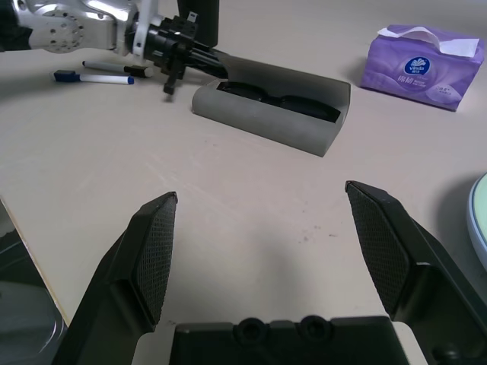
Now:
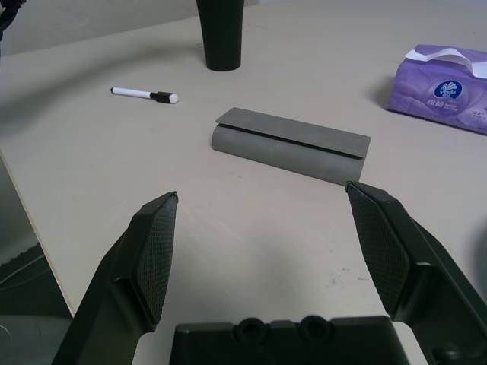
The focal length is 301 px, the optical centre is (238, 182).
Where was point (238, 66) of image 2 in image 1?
[215, 44]
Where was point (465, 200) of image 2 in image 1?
[430, 167]
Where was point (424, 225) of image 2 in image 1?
[393, 189]
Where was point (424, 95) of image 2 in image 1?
[395, 71]
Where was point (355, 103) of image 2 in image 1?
hidden
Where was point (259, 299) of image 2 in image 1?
[233, 255]
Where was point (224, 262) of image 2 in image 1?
[198, 223]
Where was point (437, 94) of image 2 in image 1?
[407, 70]
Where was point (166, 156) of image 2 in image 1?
[140, 126]
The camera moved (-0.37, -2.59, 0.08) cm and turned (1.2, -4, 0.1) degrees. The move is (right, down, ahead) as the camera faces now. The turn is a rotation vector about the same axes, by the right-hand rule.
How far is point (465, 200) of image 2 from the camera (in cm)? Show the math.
In image 1: (430, 167)
Lens distortion: small
Corrected for the turn = (430, 167) rotated by (-1.2, 4, -0.1) degrees = (461, 172)
Parallax in y = 172 - 200 = -28 px
Pixels from centre = 172 - 182 = -10 px
Depth = (focal length * move down - pixels from centre * move ahead) / parallax = (301 * (-2.59) - (-10) * 0.08) / (-28) = (-779.59 - (-0.8)) / (-28) = -778.79 / (-28) = 27.8 cm
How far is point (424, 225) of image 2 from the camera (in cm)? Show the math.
In image 1: (393, 189)
Lens distortion: small
Corrected for the turn = (393, 189) rotated by (-1.2, 4, -0.1) degrees = (421, 195)
Parallax in y = 195 - 225 = -30 px
Pixels from centre = 195 - 182 = 13 px
Depth = (focal length * move down - pixels from centre * move ahead) / parallax = (301 * (-2.59) - 13 * 0.08) / (-30) = (-779.59 - 1.04) / (-30) = -780.63 / (-30) = 26.0 cm
